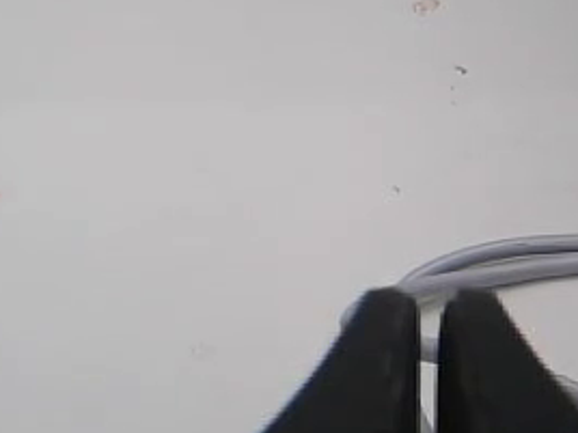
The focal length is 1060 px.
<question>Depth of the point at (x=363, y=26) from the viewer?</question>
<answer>0.544 m</answer>
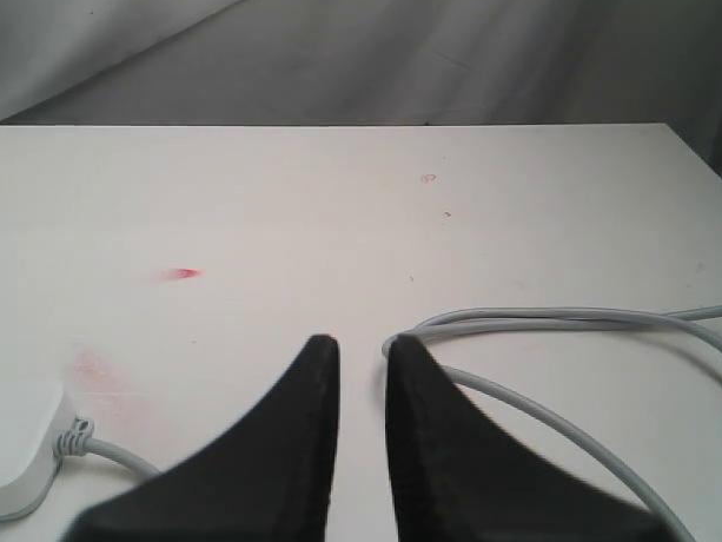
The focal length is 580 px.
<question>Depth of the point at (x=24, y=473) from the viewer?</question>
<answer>0.272 m</answer>
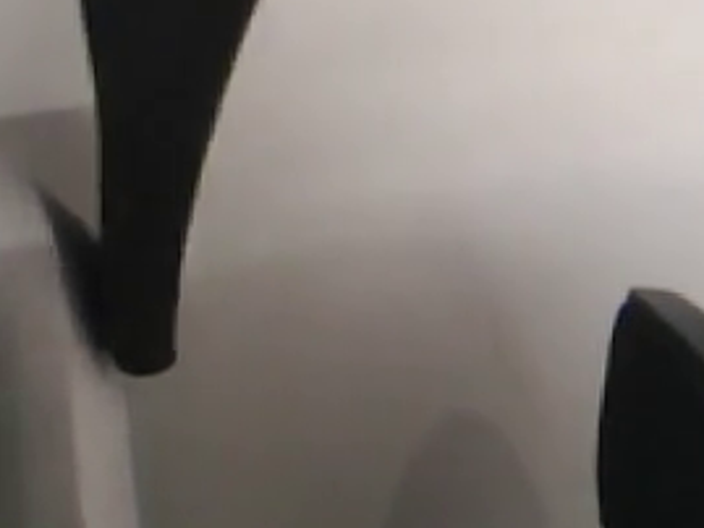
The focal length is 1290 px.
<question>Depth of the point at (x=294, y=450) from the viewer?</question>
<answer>0.152 m</answer>
